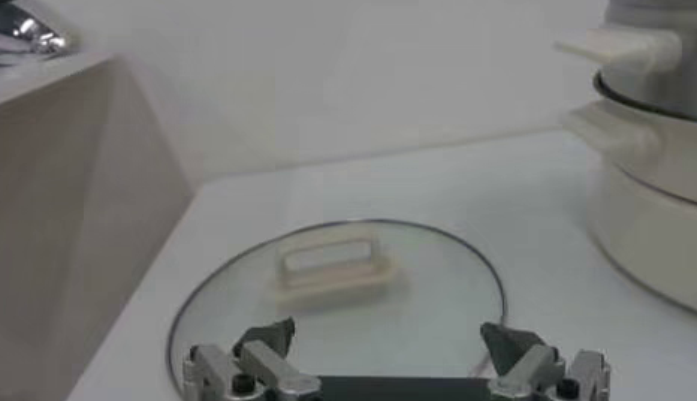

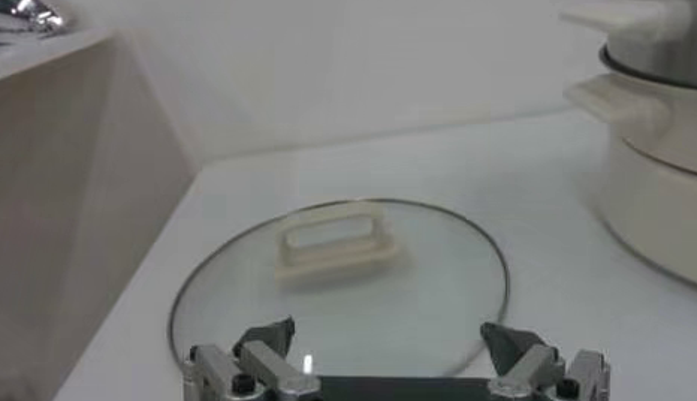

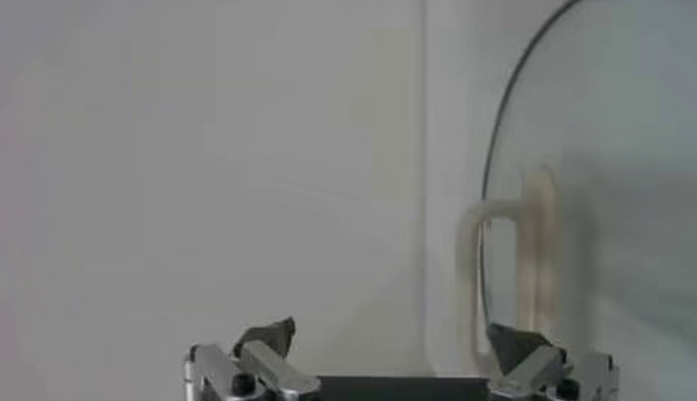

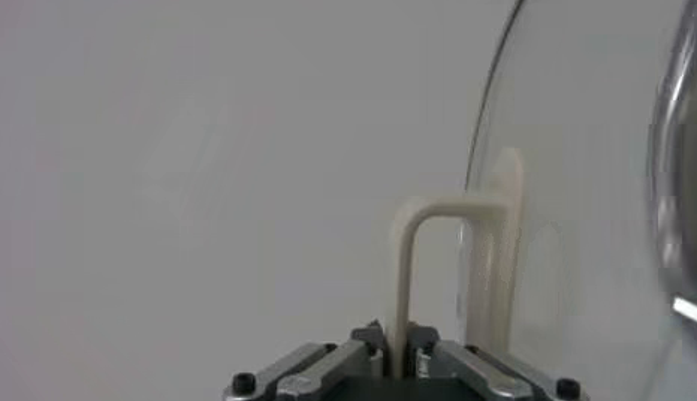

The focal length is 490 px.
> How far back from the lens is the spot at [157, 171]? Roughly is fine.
52 cm
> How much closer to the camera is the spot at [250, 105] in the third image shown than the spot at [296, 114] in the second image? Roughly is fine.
16 cm
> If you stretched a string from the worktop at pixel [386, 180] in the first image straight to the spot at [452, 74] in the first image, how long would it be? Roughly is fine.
18 cm
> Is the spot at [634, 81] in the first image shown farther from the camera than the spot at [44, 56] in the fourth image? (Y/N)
N
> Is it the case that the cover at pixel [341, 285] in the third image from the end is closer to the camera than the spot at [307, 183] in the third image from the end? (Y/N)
Y
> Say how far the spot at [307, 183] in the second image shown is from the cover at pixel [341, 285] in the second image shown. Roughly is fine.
22 cm
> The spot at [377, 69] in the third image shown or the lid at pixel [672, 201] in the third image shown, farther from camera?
The spot at [377, 69] in the third image shown
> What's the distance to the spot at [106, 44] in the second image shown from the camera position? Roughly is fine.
67 cm
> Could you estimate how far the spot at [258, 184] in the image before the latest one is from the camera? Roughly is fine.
56 cm
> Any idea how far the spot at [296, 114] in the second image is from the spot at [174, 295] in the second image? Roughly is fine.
35 cm
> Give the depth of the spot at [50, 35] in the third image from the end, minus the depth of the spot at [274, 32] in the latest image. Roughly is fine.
11 cm
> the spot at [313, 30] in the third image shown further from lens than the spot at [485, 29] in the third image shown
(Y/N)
Y
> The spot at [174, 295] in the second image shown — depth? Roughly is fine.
44 cm
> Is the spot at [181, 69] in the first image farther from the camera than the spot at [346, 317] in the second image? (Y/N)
Y
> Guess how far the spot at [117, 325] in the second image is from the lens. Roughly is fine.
42 cm
